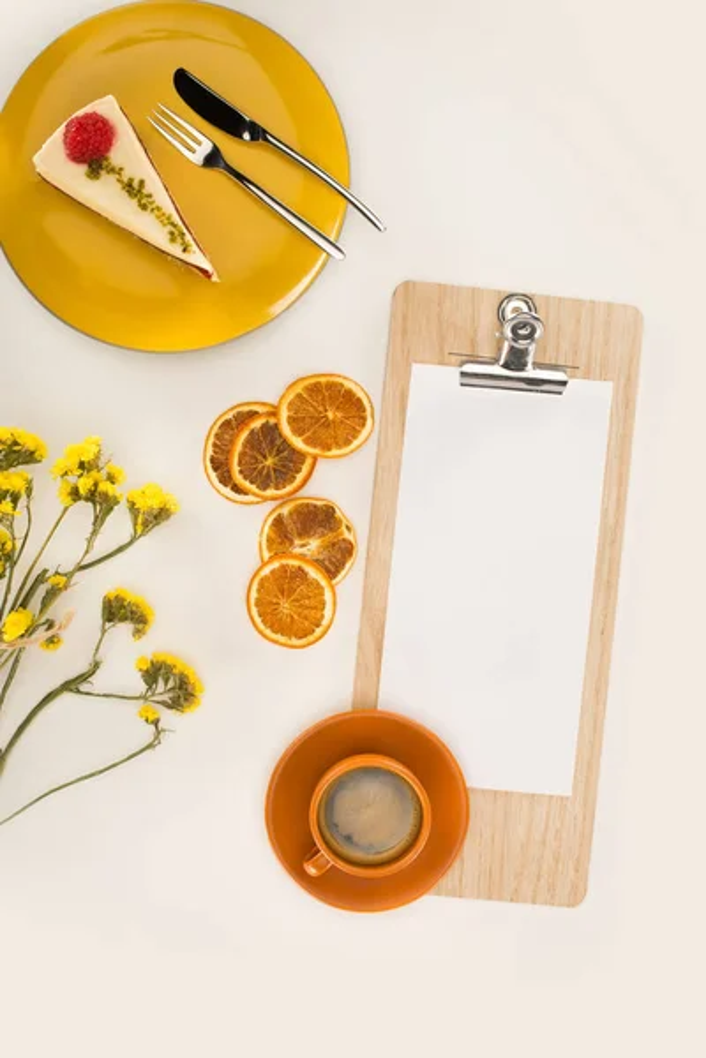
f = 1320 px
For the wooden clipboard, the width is 0.155 m.
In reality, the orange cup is 0.073 m wide.
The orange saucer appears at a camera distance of 0.813 m.
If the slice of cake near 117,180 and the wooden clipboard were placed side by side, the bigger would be the wooden clipboard.
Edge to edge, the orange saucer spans 0.124 m.
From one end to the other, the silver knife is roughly 0.150 m.
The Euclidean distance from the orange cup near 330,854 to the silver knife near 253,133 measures 0.430 m.
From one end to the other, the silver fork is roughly 0.143 m.
